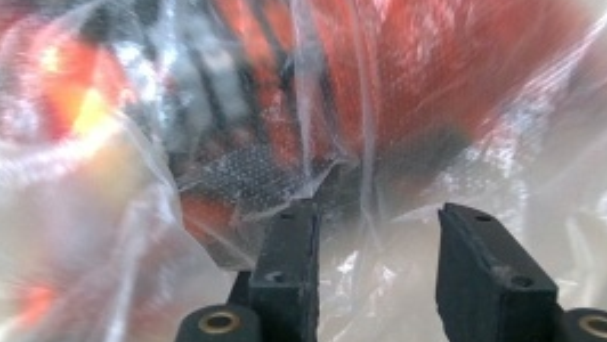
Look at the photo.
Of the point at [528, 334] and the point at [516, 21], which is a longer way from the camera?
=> the point at [516, 21]
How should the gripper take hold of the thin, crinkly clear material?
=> Pinch a loose fold gently
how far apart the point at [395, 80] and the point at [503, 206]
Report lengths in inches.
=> 2.5 inches
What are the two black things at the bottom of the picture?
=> Gripper fingers
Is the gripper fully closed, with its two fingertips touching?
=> No, there is an open gap between the fingertips.
